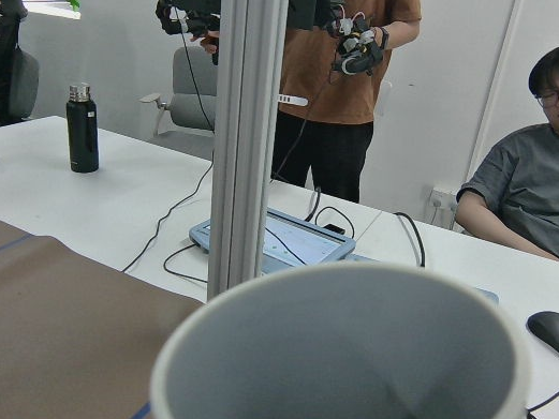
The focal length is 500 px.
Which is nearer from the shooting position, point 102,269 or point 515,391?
point 515,391

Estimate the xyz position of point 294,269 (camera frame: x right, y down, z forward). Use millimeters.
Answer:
(5, 18, 151)

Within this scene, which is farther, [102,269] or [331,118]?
[331,118]

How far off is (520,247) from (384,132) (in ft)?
4.068

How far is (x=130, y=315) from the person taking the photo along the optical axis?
67.6 centimetres

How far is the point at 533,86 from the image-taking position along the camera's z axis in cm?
143.8

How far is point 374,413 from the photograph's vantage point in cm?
16.1

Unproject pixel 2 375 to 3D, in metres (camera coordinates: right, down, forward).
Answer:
(-0.306, 0.184, 0.571)

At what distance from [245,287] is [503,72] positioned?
2289 mm

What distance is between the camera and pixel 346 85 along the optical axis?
153.0 cm

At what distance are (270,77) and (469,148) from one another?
2019mm

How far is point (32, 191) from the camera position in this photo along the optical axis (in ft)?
3.979

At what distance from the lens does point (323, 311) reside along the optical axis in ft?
0.503

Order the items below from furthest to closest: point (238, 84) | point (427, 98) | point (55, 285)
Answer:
1. point (427, 98)
2. point (55, 285)
3. point (238, 84)

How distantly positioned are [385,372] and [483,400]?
33 mm

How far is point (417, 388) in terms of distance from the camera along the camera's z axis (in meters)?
0.149

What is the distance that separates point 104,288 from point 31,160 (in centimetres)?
81.6

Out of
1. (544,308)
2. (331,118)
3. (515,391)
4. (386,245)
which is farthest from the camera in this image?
(331,118)

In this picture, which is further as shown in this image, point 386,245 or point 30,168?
point 30,168

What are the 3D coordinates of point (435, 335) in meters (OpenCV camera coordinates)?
(0.045, 0.036, 0.141)

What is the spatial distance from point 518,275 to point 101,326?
32.96 inches

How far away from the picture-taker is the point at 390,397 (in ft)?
0.513

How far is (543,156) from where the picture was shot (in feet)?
4.629
